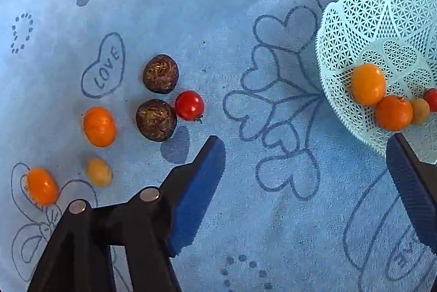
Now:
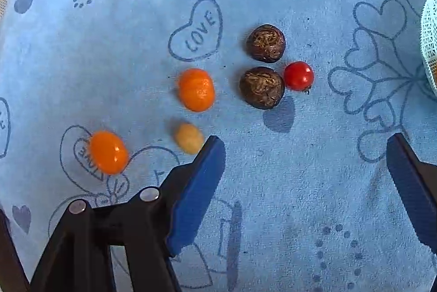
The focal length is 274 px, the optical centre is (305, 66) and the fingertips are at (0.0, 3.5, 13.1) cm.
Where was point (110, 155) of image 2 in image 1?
[45, 189]
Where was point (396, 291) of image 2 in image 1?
out of view
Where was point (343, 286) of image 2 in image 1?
out of view
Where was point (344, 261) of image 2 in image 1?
[253, 291]
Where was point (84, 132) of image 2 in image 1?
[26, 169]
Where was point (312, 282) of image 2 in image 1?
out of view
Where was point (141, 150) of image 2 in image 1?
[67, 183]
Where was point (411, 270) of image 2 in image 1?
out of view
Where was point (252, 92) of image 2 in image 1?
[144, 126]
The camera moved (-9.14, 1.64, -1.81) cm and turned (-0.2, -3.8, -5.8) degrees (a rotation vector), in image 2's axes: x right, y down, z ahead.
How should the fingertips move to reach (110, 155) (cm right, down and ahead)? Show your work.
Same point in image 1: (45, 189)
Lens distortion: too large to triangulate
Depth ≈ 18.8 cm
Right of the camera ≈ -17.3 cm
Down from the camera ≈ 7.9 cm
From the fingertips = (right, down, depth) − fingertips = (-17.3, 7.9, 18.8) − (0.0, 3.5, 13.1) = (-17.3, 4.4, 5.7) cm
Between the fingers? no
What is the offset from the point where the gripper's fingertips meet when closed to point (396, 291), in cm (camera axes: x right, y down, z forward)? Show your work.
Same point in image 1: out of view, so can't triangulate
Depth ≈ 19.2 cm
Right of the camera ≈ 9.0 cm
Down from the camera ≈ 22.3 cm
From the fingertips = (right, down, depth) − fingertips = (9.0, 22.3, 19.2) − (0.0, 3.5, 13.1) = (9.0, 18.8, 6.1) cm
Between the fingers? no
